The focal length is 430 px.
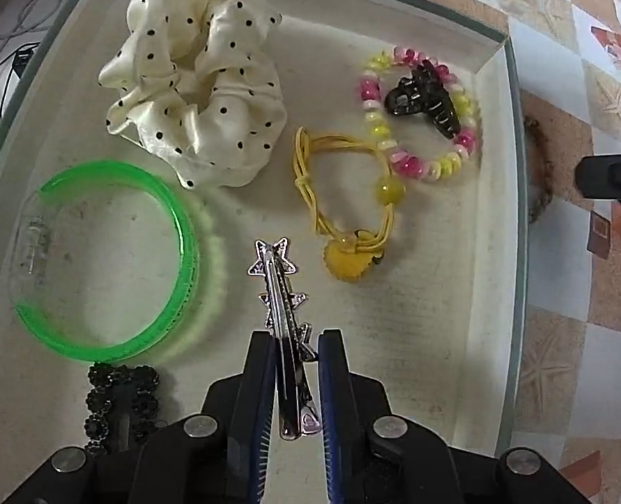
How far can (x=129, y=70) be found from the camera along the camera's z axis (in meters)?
0.130

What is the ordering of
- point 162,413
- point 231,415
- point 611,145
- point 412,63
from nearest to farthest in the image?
point 231,415 → point 162,413 → point 412,63 → point 611,145

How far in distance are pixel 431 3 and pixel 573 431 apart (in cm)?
23.3

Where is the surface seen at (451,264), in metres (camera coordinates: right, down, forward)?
(0.063, 0.006, 0.184)

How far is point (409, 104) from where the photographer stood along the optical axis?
18.9 centimetres

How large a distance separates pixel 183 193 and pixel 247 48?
63 millimetres

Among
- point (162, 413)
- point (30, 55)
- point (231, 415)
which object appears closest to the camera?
point (231, 415)

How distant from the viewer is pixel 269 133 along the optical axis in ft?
0.546

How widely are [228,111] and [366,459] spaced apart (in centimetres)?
12.8

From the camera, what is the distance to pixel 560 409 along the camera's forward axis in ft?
0.603

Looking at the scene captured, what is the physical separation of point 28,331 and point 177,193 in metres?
0.084

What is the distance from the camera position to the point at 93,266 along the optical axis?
0.154 meters

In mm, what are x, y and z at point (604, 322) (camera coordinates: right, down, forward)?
(166, 42, 199)

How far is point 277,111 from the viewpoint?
0.547ft

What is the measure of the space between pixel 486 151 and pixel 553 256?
0.217 ft

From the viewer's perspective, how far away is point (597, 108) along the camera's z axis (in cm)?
23.4

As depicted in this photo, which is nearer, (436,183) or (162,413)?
(162,413)

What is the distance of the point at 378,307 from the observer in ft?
0.566

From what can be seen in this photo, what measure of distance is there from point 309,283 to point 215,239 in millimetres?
41

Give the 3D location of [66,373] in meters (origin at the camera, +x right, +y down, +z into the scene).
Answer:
(-0.094, 0.048, 0.142)

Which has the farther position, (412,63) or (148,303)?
(412,63)

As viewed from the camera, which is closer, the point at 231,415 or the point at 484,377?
the point at 231,415

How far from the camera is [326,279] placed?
170mm
